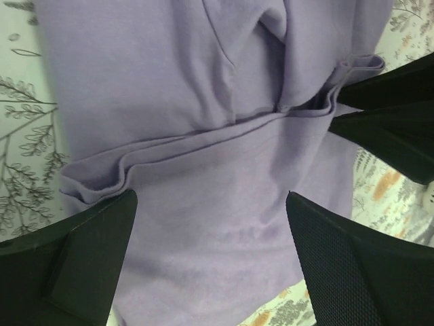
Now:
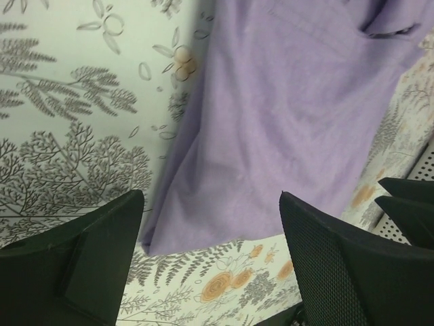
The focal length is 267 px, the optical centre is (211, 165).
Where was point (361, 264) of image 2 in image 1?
on the gripper
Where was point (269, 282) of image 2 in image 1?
[297, 303]
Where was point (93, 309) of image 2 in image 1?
on the gripper
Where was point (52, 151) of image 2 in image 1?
out of view
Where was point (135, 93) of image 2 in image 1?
hidden
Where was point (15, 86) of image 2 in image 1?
out of view
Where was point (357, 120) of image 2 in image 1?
[318, 164]
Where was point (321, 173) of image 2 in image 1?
hidden
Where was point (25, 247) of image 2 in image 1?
on the gripper
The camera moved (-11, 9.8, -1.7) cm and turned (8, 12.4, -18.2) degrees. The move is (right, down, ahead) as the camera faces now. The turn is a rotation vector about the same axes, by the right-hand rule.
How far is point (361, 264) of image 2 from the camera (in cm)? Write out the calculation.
Match in image 1: it moves with the camera, so can't triangulate
Depth ≈ 6.7 cm
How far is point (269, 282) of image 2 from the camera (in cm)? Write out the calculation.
Match in image 1: (297, 303)
Lens distortion: small
With the camera's turn undone = (297, 303) rotated by (-8, -12.4, 18.2) degrees = (187, 362)
Shift in x = 187 - 269 = -82 px
Pixels from centre = 187 - 211 = -24 px
Depth = (focal length * move right - pixels from centre * move ahead) / shift = (267 * (-11) - (-24) * (-1.7)) / (-82) = (-2937 - 40.8) / (-82) = -2977.8 / (-82) = 36.3 cm
